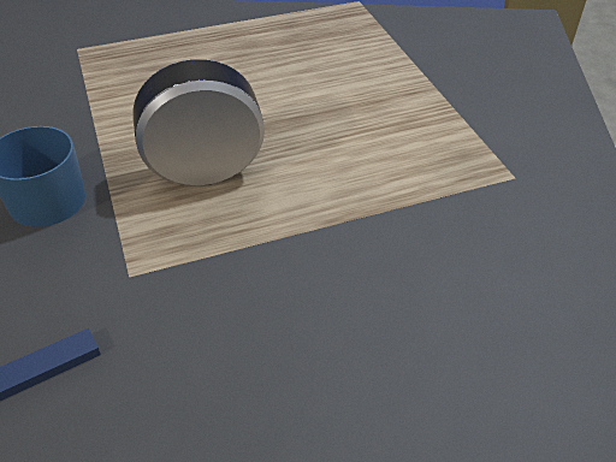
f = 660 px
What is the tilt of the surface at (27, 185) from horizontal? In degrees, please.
~90 deg
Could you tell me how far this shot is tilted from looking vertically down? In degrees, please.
~44 deg
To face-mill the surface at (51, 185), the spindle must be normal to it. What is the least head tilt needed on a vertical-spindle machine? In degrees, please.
~89 deg
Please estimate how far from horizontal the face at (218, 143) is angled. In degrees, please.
~90 deg
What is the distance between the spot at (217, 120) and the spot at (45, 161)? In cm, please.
~13.3 cm
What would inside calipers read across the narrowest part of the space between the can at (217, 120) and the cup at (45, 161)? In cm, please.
~4.0 cm
